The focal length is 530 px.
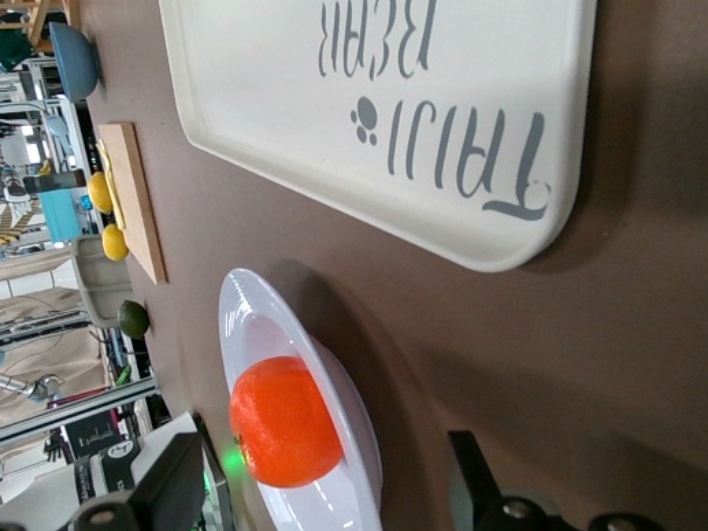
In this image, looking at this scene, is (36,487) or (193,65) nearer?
(193,65)

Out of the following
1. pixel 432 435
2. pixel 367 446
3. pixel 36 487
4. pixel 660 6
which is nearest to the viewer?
pixel 660 6

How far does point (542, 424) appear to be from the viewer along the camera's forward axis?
174 mm

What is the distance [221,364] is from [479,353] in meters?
0.454

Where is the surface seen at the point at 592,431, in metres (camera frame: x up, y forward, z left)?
(-0.049, 0.156, -0.071)

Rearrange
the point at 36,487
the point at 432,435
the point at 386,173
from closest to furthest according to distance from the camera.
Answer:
the point at 386,173 → the point at 432,435 → the point at 36,487

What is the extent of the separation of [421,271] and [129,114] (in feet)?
2.186

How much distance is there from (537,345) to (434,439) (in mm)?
89

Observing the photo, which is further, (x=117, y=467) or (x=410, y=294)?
(x=117, y=467)

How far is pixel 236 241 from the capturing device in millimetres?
432

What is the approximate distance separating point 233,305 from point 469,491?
0.258m

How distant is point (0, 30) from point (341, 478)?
107.6cm

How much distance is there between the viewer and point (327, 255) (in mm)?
286

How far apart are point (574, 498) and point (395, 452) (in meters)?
0.118

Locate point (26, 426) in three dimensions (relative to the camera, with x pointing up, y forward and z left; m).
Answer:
(-0.395, 1.306, 0.804)

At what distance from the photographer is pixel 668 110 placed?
115mm

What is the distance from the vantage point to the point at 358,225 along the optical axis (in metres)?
0.250

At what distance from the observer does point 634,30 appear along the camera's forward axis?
11.7 cm

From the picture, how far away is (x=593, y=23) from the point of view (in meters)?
0.123

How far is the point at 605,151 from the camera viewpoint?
0.131 meters

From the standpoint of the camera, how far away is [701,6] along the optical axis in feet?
0.342

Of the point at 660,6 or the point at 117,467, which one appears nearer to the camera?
the point at 660,6

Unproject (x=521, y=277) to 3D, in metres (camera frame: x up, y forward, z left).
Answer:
(-0.004, 0.166, -0.053)
